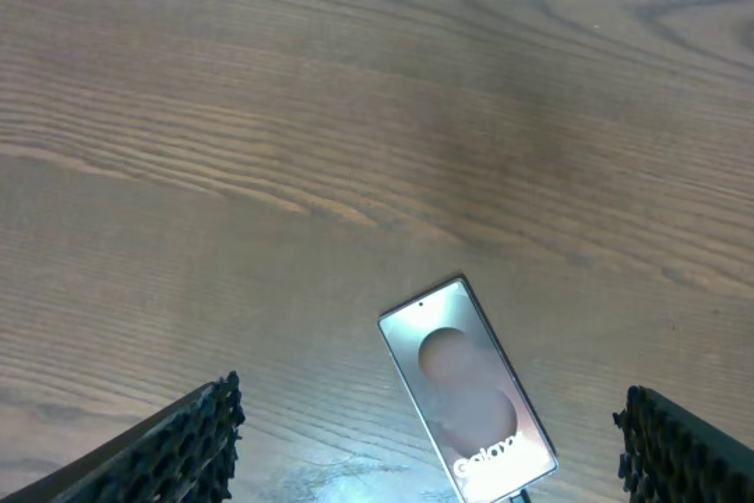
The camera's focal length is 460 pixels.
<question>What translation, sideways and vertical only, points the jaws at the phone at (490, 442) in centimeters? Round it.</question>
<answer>right: 4 and down: 21</answer>
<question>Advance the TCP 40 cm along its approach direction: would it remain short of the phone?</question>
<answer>no</answer>
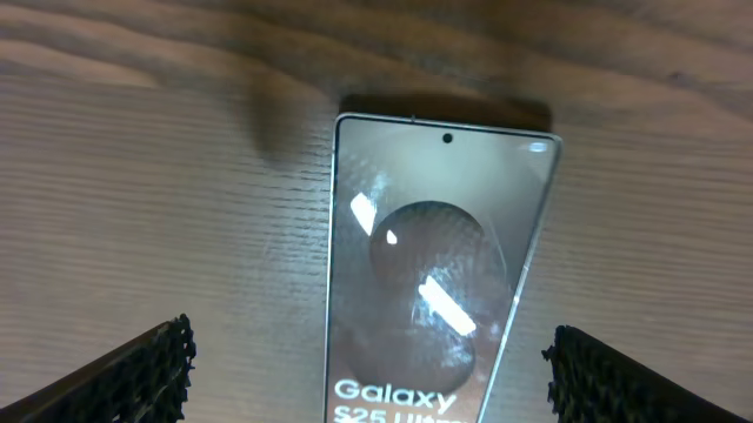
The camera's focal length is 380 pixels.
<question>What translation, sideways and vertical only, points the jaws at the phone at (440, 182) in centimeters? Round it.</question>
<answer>right: 2 and up: 2</answer>
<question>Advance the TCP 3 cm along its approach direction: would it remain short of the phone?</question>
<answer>yes</answer>
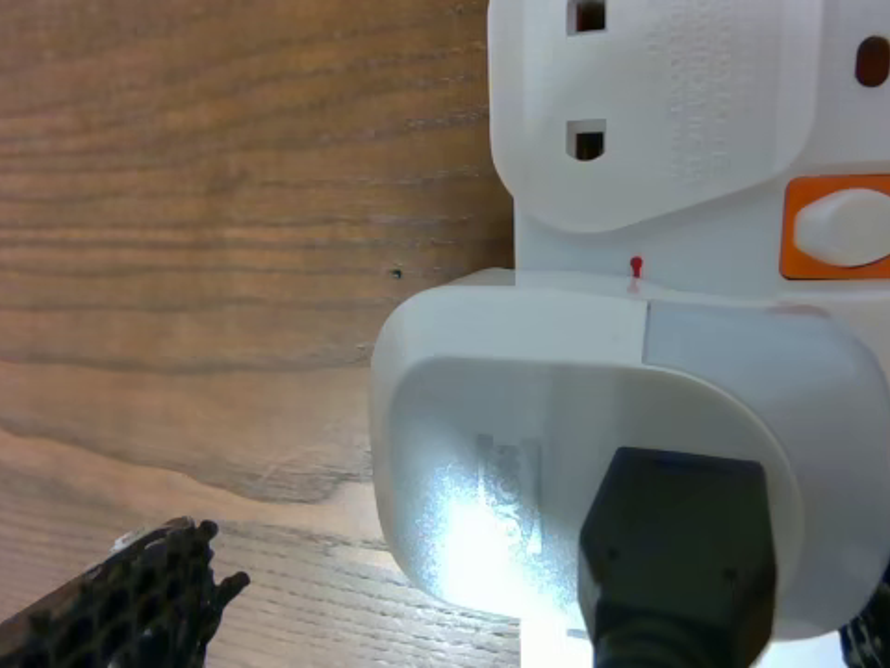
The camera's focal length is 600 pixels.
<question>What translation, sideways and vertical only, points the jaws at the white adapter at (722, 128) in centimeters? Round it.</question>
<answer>right: 3 and up: 6</answer>
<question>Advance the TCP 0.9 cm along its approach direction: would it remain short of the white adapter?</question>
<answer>yes</answer>
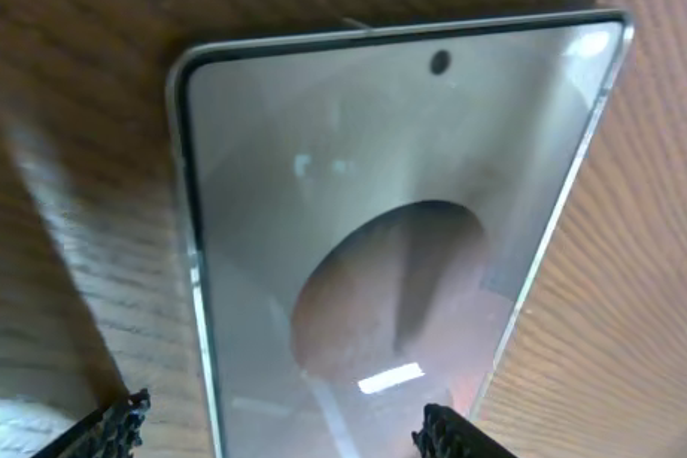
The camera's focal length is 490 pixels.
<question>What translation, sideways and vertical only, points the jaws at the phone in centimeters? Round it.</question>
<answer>right: 2 and up: 5</answer>
